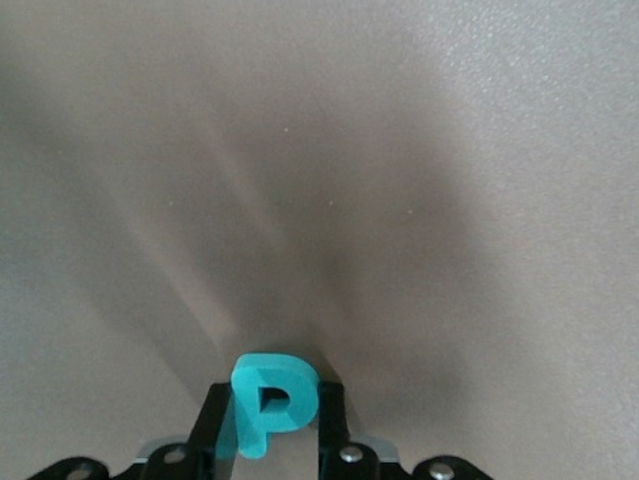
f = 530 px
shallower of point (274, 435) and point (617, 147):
point (617, 147)
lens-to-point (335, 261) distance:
5.7 inches
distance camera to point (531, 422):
6.0 inches
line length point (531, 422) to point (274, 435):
3.0 inches
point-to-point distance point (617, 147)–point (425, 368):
3.0 inches
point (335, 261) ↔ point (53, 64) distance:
3.6 inches
